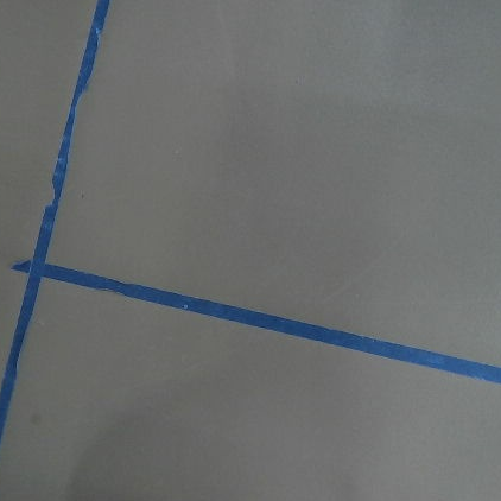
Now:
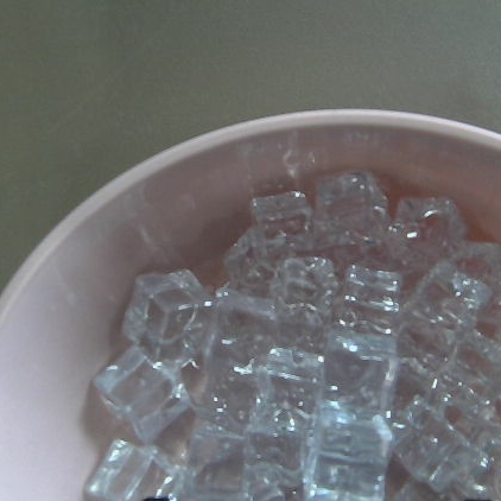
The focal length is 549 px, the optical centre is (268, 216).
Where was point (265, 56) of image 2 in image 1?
[248, 407]
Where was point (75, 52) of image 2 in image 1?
[143, 355]
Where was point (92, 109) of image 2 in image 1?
[139, 391]
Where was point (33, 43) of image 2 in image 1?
[122, 338]
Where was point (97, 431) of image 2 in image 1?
out of view
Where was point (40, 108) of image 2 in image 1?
[110, 377]
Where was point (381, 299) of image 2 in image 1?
out of view
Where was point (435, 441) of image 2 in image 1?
out of view
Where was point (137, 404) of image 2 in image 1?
out of view
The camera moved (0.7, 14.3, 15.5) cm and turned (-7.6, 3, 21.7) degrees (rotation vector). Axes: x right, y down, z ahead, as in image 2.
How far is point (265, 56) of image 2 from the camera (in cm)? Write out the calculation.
Same point in image 1: (248, 407)
Lens distortion: small
With the camera's turn undone = (248, 407) rotated by (7.6, -3, -21.7) degrees = (277, 330)
Shift in y = 330 - 56 = 274 px
Pixels from centre = 330 - 216 = 114 px
Depth = (focal length × move down - pixels from centre × move ahead) / shift = (549 × 14.3 - 114 × 15.5) / 274 = (7850.7 - 1767) / 274 = 6083.7 / 274 = 22.2 cm
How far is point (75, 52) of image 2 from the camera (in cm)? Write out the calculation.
Same point in image 1: (143, 355)
Lens distortion: small
With the camera's turn undone = (143, 355) rotated by (7.6, -3, -21.7) degrees = (163, 323)
Shift in y = 323 - 52 = 271 px
Pixels from centre = 323 - 216 = 107 px
Depth = (focal length × move down - pixels from centre × move ahead) / shift = (549 × 14.3 - 107 × 15.5) / 271 = (7850.7 - 1658.5) / 271 = 6192.2 / 271 = 22.8 cm
